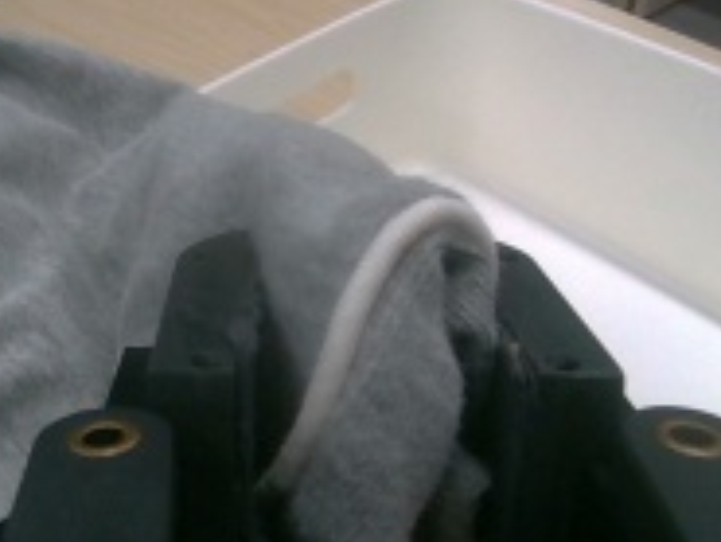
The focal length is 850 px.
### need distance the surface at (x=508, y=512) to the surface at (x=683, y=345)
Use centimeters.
29.3

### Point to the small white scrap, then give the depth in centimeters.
Can't see any small white scrap.

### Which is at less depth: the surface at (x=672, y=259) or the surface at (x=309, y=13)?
surface at (x=672, y=259)

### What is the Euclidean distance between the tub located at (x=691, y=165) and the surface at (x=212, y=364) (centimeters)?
31.2

